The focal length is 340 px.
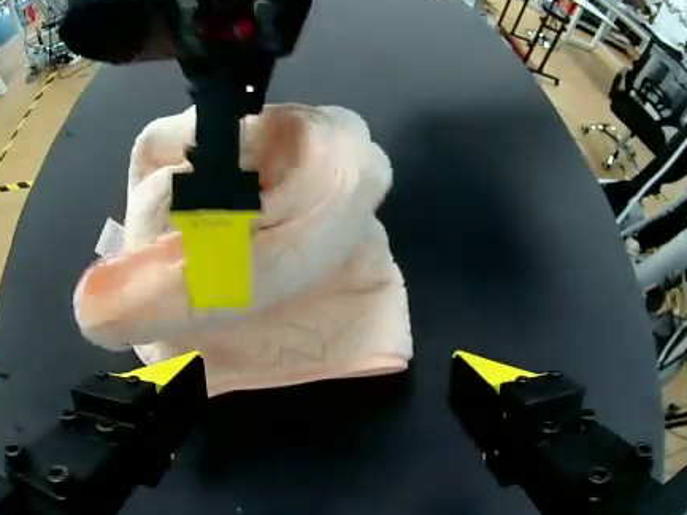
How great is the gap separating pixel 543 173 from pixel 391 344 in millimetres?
279

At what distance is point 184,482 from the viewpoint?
0.166m

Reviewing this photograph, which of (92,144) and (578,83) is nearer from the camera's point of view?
(92,144)

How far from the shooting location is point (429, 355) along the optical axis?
0.228 m

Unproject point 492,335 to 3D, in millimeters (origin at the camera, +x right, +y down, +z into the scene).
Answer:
(116, 62, 239)

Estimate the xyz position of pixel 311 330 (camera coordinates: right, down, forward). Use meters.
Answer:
(-0.018, 0.042, 0.190)

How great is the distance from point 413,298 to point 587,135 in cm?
230.2

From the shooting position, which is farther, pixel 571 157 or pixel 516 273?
pixel 571 157

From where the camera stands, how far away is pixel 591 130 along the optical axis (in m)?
1.734

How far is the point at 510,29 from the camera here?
219.3 cm

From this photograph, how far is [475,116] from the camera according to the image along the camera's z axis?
13.79 inches

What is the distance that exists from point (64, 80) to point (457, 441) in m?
2.241

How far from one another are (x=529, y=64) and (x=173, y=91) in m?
2.602

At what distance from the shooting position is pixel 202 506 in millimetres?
161

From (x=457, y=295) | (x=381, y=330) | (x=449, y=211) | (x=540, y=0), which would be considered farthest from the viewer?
(x=540, y=0)

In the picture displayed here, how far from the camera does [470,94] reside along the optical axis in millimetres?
370

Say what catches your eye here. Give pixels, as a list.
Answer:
- towel (326, 267)

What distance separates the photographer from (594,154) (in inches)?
63.50
